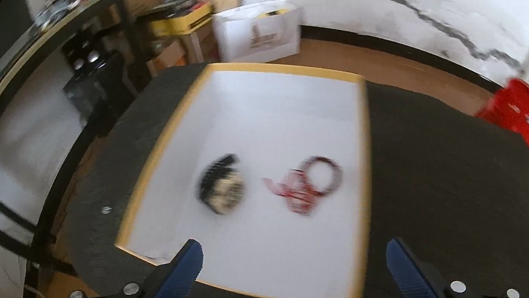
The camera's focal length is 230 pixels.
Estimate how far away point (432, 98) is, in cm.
46.0
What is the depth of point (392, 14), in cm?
111.8
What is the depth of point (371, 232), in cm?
30.1
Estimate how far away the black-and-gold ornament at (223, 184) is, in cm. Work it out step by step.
Physical size ≈ 6.4 cm
Endpoints: (205, 205), (237, 169)
Size in pixels = √((237 − 205)² + (205 − 169)²) = 48 px
Depth = focal length × physical size ÷ size in pixels = 230 × 6.4 ÷ 48 = 30.7 cm
